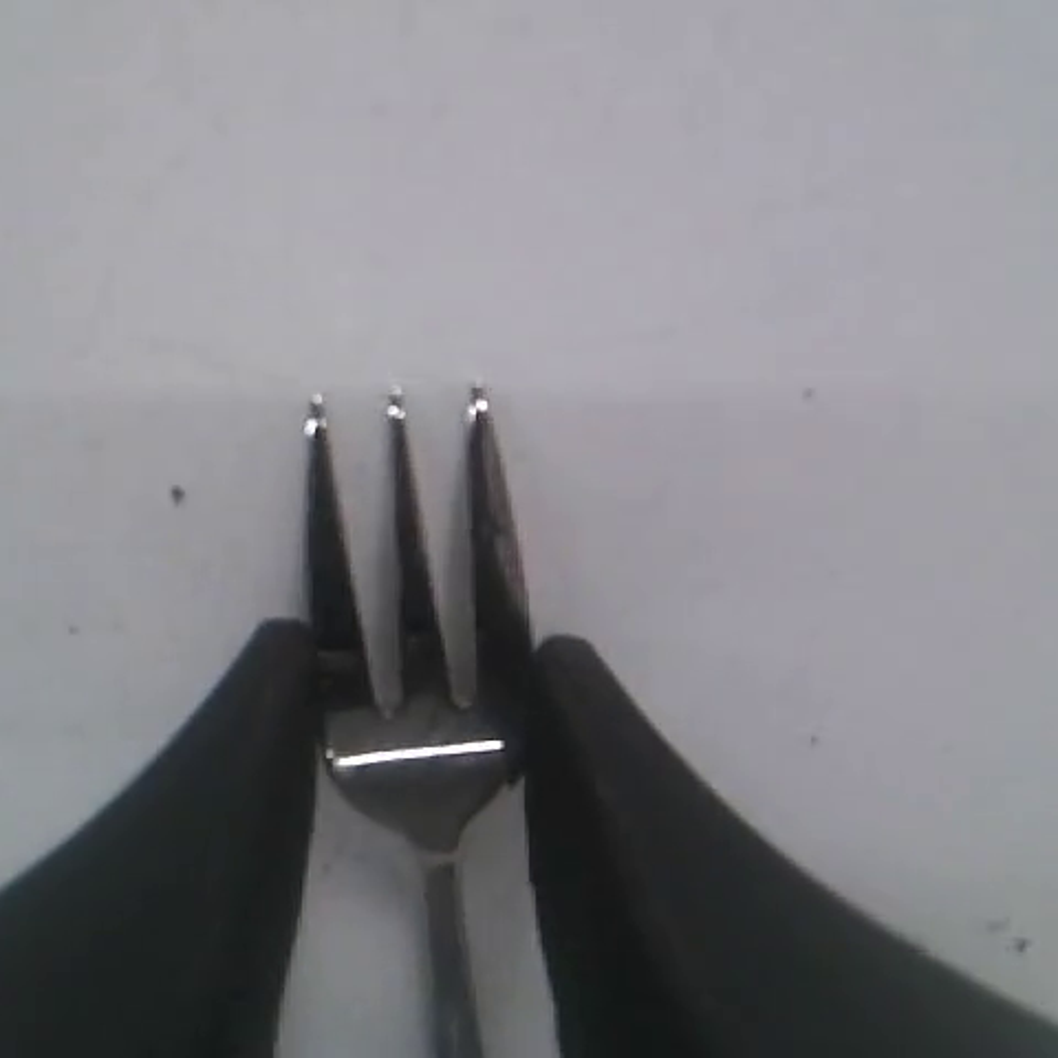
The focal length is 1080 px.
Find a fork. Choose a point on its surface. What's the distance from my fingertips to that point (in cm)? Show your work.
Where the fingertips would meet: at (431, 765), depth ~ 12.0 cm
Fork: at (419, 765), depth ~ 12.1 cm
Forward = object depth - fingertip depth = 12.1 - 12.0 = 0.1 cm
Right of the fingertips ~ -0.1 cm
Down from the fingertips ~ 0.0 cm
Straight-line distance = sqrt(forward**2 + right**2 + down**2) = sqrt(0.1**2 + (-0.1)**2 + 0.0**2) = 0.1 cm
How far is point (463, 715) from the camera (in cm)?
12.3
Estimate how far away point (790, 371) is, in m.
0.13
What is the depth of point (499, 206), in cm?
11.3
